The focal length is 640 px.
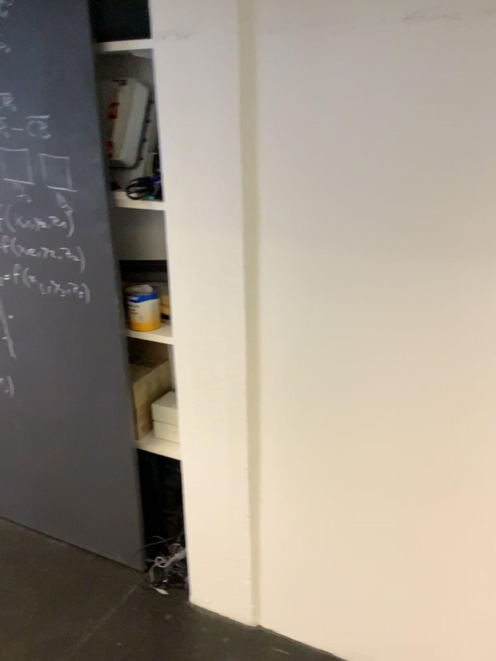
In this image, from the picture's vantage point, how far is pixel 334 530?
171 cm

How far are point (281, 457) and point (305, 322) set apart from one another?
1.32 ft

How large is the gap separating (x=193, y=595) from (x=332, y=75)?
158cm

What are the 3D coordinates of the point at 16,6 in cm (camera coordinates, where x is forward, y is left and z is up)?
(168, 61, 85)

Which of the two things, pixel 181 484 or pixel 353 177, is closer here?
pixel 353 177

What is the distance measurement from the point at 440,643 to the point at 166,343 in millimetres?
1173

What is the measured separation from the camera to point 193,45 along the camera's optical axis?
1.42 metres

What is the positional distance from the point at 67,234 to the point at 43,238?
10 cm

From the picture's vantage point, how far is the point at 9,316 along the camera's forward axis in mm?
2097

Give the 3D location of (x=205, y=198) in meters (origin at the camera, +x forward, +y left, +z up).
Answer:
(1.54, 0.10, 0.32)

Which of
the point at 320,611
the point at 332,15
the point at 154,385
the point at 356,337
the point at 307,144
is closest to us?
the point at 332,15

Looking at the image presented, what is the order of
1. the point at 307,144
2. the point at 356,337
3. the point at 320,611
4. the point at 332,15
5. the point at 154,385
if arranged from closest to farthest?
1. the point at 332,15
2. the point at 307,144
3. the point at 356,337
4. the point at 320,611
5. the point at 154,385

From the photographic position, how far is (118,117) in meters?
1.81

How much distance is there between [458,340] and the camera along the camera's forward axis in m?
1.38

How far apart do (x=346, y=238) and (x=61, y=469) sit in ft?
4.53

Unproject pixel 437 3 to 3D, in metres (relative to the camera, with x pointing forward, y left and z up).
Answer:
(1.20, -0.35, 0.61)

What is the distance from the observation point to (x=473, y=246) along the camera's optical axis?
51.3 inches

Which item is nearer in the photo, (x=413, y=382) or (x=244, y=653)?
(x=413, y=382)

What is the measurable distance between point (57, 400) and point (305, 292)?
102 cm

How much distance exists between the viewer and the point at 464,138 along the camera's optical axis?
125cm

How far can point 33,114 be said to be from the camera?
5.80 feet

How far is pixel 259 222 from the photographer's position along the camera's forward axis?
1.51 m

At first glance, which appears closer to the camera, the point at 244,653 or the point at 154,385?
the point at 244,653
